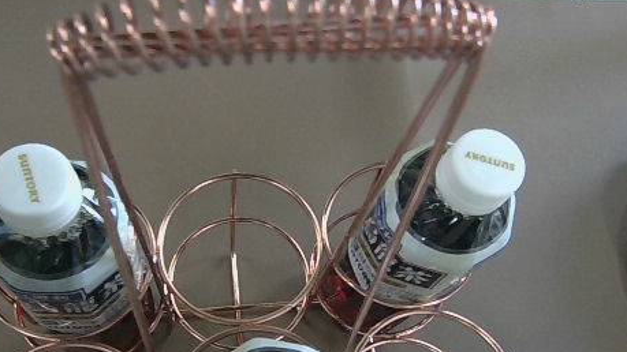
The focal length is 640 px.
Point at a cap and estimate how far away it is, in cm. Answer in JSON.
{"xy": [33, 183], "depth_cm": 22.6}
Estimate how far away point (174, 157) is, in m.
0.483
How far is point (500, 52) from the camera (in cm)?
55.2
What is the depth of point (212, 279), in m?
0.448
